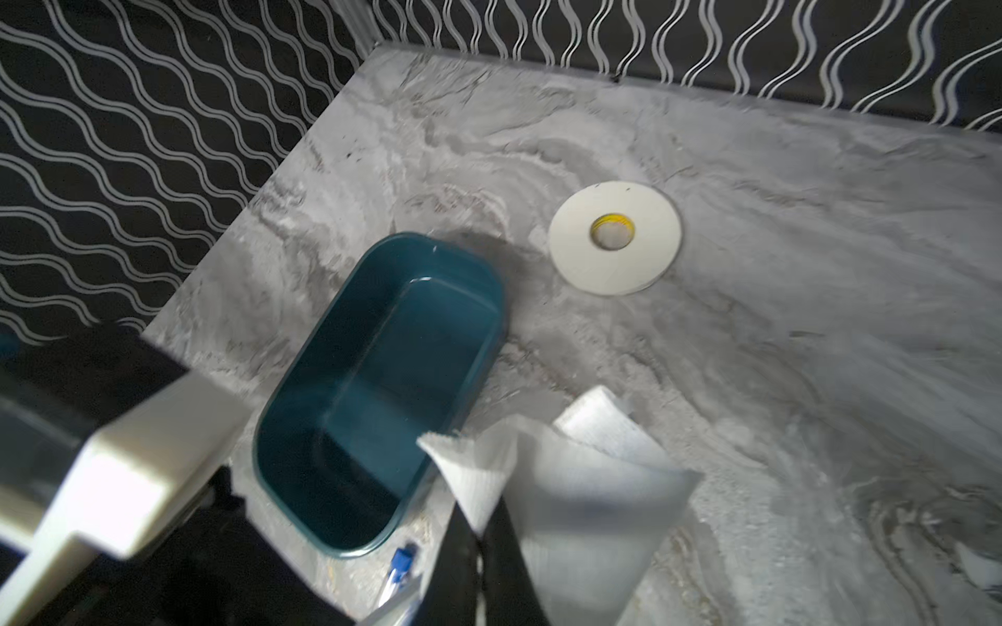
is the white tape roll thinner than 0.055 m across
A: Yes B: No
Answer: B
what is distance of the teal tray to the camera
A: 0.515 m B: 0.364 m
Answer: B
